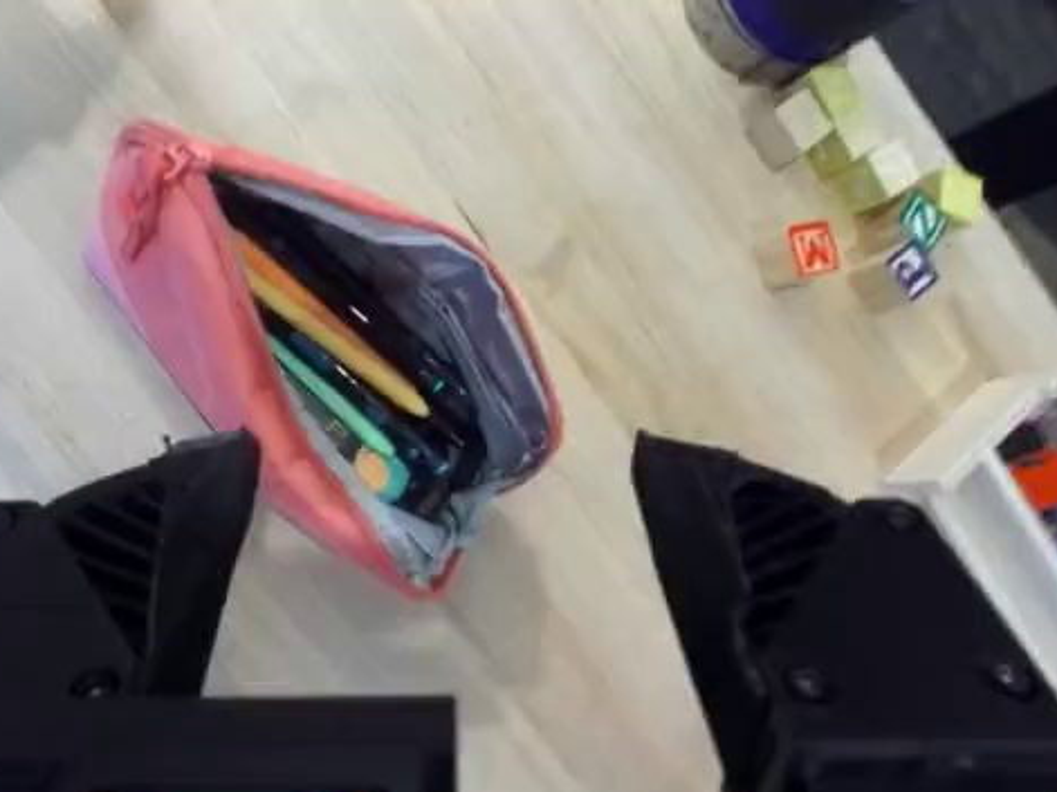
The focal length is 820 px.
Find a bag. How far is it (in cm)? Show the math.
Pixel: (167, 270)
Edge pixels: (111, 158), (513, 488)
Span in the image = √((513 − 111)² + (488 − 158)²) = 520 px
Actual span ≈ 22.1 cm
Depth = focal length × actual span ÷ span in the image = 820 × 22.1 ÷ 520 = 34.9 cm
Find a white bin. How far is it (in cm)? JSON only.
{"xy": [1017, 481], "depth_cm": 46.8}
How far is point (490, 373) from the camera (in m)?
0.360
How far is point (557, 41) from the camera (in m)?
0.463
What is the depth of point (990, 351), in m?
0.528
